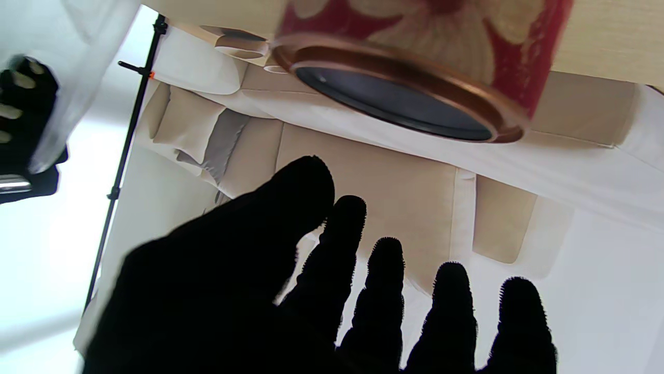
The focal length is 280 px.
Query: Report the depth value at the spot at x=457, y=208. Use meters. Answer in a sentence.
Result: The distance between the lens and the spot at x=457, y=208 is 0.470 m.
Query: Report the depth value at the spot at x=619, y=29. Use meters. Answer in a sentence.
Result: The distance between the lens and the spot at x=619, y=29 is 0.255 m.
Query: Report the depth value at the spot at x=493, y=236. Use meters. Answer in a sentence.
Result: The distance between the lens and the spot at x=493, y=236 is 0.453 m.
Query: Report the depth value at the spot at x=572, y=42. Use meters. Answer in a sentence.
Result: The distance between the lens and the spot at x=572, y=42 is 0.294 m.
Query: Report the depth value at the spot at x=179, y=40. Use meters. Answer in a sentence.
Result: The distance between the lens and the spot at x=179, y=40 is 0.773 m.
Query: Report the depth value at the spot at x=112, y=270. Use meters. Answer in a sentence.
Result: The distance between the lens and the spot at x=112, y=270 is 0.843 m.
